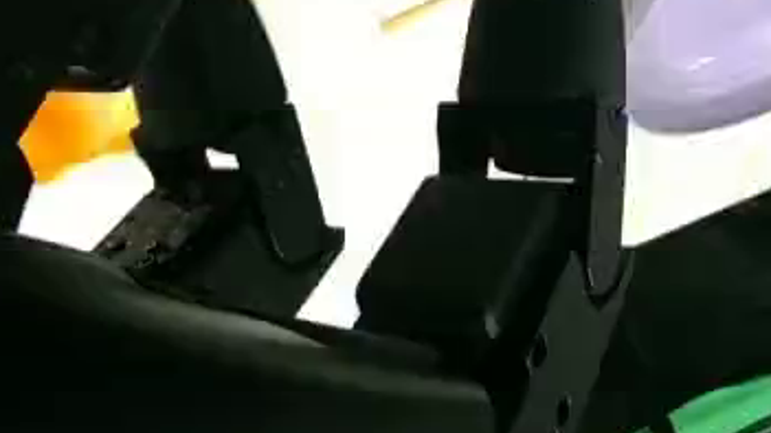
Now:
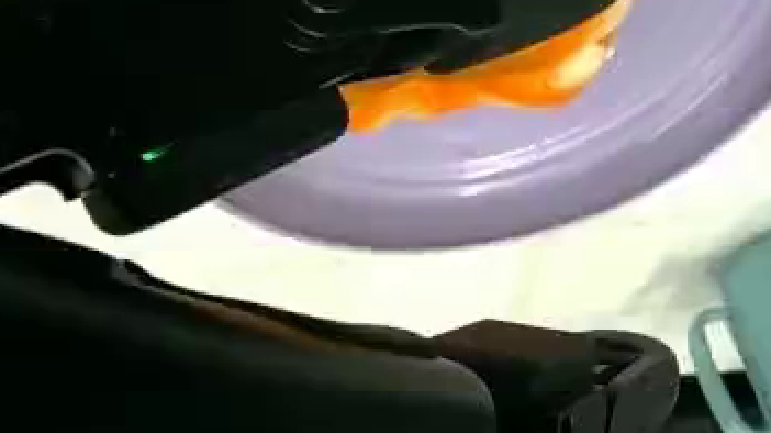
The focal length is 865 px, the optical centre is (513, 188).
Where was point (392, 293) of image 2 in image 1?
[688, 148]
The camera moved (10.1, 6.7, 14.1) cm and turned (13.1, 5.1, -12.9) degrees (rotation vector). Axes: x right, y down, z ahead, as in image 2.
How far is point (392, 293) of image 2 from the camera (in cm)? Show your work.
Match in image 1: (688, 148)
Lens distortion: small
Corrected for the turn = (688, 148) rotated by (-13.1, -5.1, 12.9) degrees = (594, 377)
Parallax in x = 594 - 392 = 202 px
Pixels from centre = 594 - 513 = 81 px
Depth = (focal length * move right - pixels from centre * move ahead) / parallax = (865 * 10.1 - 81 * 14.1) / 202 = (8736.5 - 1142.1) / 202 = 7594.4 / 202 = 37.6 cm
